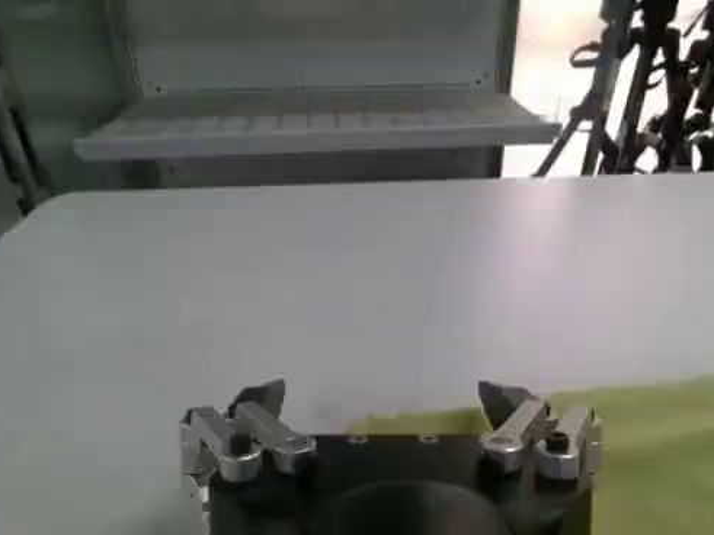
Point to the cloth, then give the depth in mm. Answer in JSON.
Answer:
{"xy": [703, 438], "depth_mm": 215}

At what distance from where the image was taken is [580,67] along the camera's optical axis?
1152 mm

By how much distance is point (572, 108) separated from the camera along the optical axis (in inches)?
48.73

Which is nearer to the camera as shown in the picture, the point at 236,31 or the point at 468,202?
the point at 468,202

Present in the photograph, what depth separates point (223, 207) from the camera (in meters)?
0.444

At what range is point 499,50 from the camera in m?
1.184

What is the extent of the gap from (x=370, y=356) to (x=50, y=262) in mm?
261

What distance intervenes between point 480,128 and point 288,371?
78.5 cm

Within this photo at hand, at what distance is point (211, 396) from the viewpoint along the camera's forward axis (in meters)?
0.240

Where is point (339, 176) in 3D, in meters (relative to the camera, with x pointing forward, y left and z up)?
(1.263, 0.046, 0.237)

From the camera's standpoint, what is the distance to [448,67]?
119.2cm

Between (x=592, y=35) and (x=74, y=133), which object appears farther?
(x=592, y=35)

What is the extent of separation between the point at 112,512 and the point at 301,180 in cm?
111.6

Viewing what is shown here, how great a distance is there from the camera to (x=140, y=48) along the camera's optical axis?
1112mm

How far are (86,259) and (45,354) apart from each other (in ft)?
0.370

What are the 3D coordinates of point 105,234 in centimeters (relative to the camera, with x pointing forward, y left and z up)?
(39.8, 21.0, 2.7)

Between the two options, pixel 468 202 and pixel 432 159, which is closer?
pixel 468 202

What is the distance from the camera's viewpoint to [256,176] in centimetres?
123.9
